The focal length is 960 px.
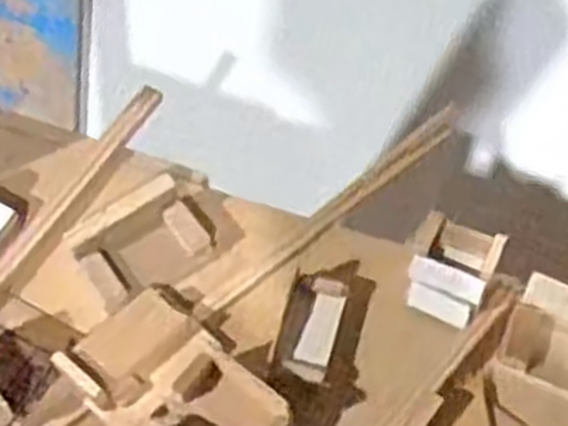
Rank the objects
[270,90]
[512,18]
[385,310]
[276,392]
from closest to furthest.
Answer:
[276,392] < [385,310] < [512,18] < [270,90]

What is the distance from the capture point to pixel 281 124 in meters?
1.34

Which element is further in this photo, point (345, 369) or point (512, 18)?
point (512, 18)

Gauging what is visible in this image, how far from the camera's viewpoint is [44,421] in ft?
2.28

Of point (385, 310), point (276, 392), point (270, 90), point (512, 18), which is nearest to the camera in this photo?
point (276, 392)

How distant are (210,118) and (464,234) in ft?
2.45

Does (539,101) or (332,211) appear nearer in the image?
(332,211)

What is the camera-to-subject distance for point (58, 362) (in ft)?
2.20

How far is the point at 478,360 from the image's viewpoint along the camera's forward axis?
69.1 cm

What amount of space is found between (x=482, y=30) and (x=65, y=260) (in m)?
0.68

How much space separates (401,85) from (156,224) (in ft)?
2.07

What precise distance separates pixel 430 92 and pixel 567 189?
0.702 ft

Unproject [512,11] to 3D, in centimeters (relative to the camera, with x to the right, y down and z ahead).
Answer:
(28.6, -25.1, 118.1)

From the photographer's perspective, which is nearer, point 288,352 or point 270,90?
point 288,352

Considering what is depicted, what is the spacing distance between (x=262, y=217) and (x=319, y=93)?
58.3 centimetres

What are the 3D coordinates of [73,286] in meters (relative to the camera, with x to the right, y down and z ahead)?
(-0.158, 0.055, 0.732)

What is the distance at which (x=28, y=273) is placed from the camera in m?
0.74

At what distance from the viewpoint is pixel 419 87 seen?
4.197ft

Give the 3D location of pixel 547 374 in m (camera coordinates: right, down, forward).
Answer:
(0.188, 0.115, 0.686)

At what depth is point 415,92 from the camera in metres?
1.28

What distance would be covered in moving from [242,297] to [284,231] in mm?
68

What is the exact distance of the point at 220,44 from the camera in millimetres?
1327

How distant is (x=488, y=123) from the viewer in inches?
48.45
